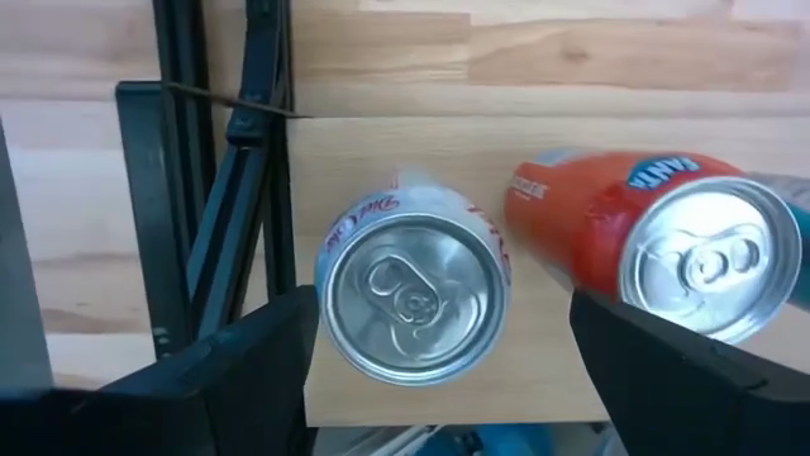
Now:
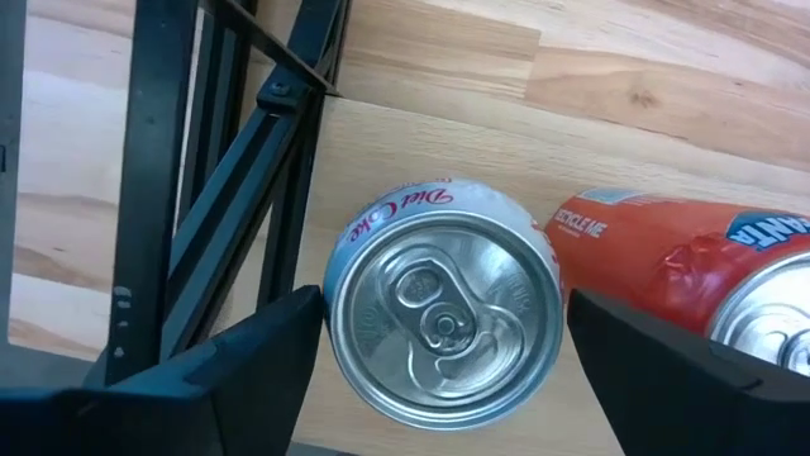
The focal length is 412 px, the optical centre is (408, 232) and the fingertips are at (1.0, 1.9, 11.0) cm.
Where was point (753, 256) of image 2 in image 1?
[645, 197]
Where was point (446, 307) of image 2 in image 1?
[411, 290]
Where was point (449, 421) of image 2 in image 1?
[435, 375]
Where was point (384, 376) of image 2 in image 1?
[374, 351]
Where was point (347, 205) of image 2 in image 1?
[328, 211]
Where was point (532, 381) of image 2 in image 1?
[494, 330]
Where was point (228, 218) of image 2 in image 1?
[226, 249]
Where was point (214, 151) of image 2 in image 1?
[199, 194]
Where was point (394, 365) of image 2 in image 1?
[380, 341]
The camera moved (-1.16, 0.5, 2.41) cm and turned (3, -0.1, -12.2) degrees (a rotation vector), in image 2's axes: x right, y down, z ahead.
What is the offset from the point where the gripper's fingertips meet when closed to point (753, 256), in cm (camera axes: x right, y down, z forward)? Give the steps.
In image 1: (645, 197)
Lens distortion: small
Without the rotation = (645, 197) rotated by (-3, 0.1, 12.2) degrees = (646, 269)
Shift in x = 646 - 753 = -107 px
Pixels from centre = 646 - 408 = 238 px
Depth = (focal length * move right - pixels from centre * move ahead) / shift = (412 * (-1.16) - 238 * 2.41) / (-107) = (-477.92 - 573.58) / (-107) = -1051.5 / (-107) = 9.8 cm
Right of the camera ~ 8.4 cm
Down from the camera ~ 0.6 cm
Offset = (right, down, depth) - fingertips = (8.4, 0.6, 9.8) - (1.0, 1.9, 11.0) = (7.4, -1.3, -1.2) cm
Between the fingers? no
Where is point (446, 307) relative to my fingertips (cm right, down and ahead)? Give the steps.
In image 1: (411, 290)
Lens distortion: small
Without the rotation = (411, 290) rotated by (-3, 0.1, 12.2) degrees = (397, 311)
Shift in x = 397 - 446 = -49 px
Pixels from centre = 397 - 408 = -11 px
Depth = (focal length * move right - pixels from centre * move ahead) / shift = (412 * (-1.16) - (-11) * 2.41) / (-49) = (-477.92 - (-26.51)) / (-49) = -451.41 / (-49) = 9.2 cm
Right of the camera = (x - centre x) * depth / focal length = (446 - 408) * 9.2 / 412 = 0.8 cm
Down from the camera = (y - centre y) * depth / focal length = (307 - 232) * 9.2 / 412 = 1.7 cm
Offset = (right, down, depth) - fingertips = (0.8, 1.7, 9.2) - (1.0, 1.9, 11.0) = (-0.2, -0.2, -1.8) cm
Between the fingers? yes
